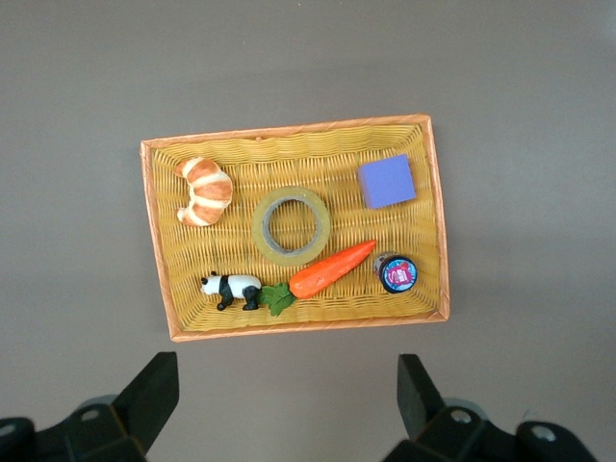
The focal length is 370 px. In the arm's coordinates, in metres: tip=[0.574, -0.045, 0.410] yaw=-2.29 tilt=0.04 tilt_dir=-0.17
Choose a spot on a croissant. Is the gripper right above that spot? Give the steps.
Croissant: pixel (210, 185)
Spot straight below the gripper: (310, 261)
Offset right in the image ~ -0.136 m
Offset up in the image ~ 0.116 m
Image right, in the arm's axes = (cos(yaw), sin(yaw)) = (cos(-2.29), sin(-2.29)) = (-0.659, -0.752)
Image up, in the arm's axes = (-sin(yaw), cos(yaw)) = (0.752, -0.659)
Move = offset right * image right + offset up * image up = -0.136 * (-0.659, -0.752) + 0.116 * (0.752, -0.659) = (0.177, 0.026) m
Goal = tip + move = (0.574, -0.045) + (0.177, 0.026) = (0.751, -0.019) m
Distance to move = sqrt(0.177**2 + 0.026**2) = 0.179 m
Lined up (within 0.02 m)? 0.179 >= 0.02, so no
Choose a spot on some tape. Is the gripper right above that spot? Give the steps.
Tape: pixel (285, 257)
Spot straight below the gripper: (310, 261)
Offset right in the image ~ -0.034 m
Offset up in the image ~ 0.013 m
Image right, in the arm's axes = (cos(yaw), sin(yaw)) = (cos(-2.29), sin(-2.29)) = (-0.659, -0.752)
Image up, in the arm's axes = (-sin(yaw), cos(yaw)) = (0.752, -0.659)
Move = offset right * image right + offset up * image up = -0.034 * (-0.659, -0.752) + 0.013 * (0.752, -0.659) = (0.032, 0.017) m
Goal = tip + move = (0.574, -0.045) + (0.032, 0.017) = (0.606, -0.028) m
Distance to move = sqrt(0.032**2 + 0.017**2) = 0.036 m
Lined up (within 0.02 m)? 0.036 >= 0.02, so no
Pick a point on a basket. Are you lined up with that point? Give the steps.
Basket: pixel (318, 158)
Spot straight below the gripper: (310, 261)
Offset right in the image ~ 0.013 m
Offset up in the image ~ 0.156 m
Image right, in the arm's axes = (cos(yaw), sin(yaw)) = (cos(-2.29), sin(-2.29)) = (-0.659, -0.752)
Image up, in the arm's axes = (-sin(yaw), cos(yaw)) = (0.752, -0.659)
Move = offset right * image right + offset up * image up = 0.013 * (-0.659, -0.752) + 0.156 * (0.752, -0.659) = (0.109, -0.113) m
Goal = tip + move = (0.574, -0.045) + (0.109, -0.113) = (0.683, -0.158) m
Distance to move = sqrt(0.109**2 + (-0.113)**2) = 0.157 m
Lined up (within 0.02 m)? 0.157 >= 0.02, so no
